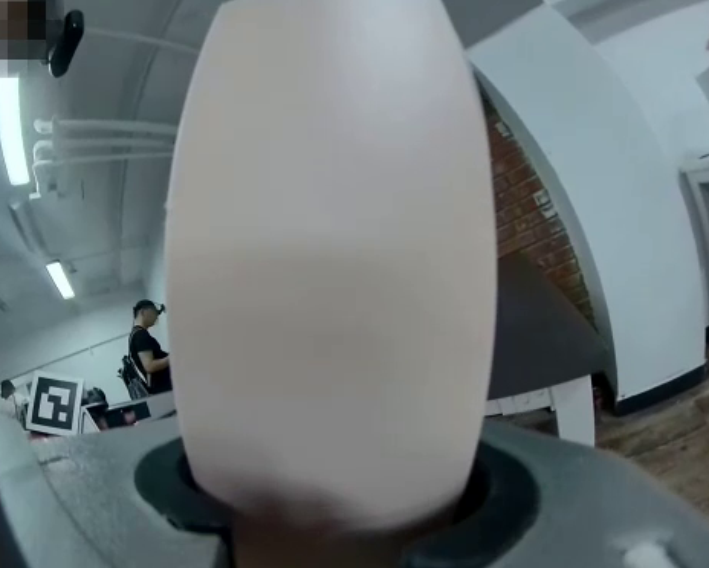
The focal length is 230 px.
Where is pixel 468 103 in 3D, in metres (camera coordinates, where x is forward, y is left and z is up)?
(0.053, -0.033, 0.051)

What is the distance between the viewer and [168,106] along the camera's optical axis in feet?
4.690

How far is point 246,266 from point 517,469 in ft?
0.332

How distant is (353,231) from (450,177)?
2.8cm

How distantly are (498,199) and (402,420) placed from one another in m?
1.059

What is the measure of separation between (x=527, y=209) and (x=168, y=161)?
3149 mm

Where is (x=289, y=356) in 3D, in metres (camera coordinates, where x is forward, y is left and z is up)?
(0.044, 0.013, -0.015)

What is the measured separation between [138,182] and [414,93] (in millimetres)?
3486

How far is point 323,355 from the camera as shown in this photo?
45mm

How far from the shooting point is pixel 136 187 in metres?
2.033

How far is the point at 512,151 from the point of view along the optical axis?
770 mm

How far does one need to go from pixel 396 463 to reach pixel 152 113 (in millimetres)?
2812

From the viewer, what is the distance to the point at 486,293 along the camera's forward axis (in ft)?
0.175

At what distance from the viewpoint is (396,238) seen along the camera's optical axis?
0.051 meters

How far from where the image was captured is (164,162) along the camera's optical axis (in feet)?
6.519

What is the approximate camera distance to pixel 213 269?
4.5cm

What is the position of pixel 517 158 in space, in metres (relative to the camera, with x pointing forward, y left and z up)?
(0.768, -0.658, 0.500)

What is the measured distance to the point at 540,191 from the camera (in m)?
0.758
